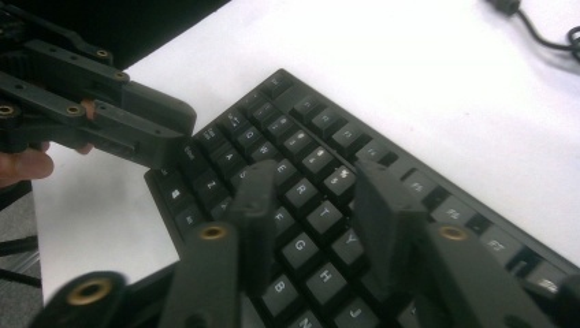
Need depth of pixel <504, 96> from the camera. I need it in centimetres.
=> About 17.7 cm
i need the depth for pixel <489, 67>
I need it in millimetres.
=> About 193 mm
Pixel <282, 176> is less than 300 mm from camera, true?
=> Yes
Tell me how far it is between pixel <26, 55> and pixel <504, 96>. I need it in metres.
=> About 0.267 m
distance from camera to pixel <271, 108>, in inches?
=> About 7.8 in
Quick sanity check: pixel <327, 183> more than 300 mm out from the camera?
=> No
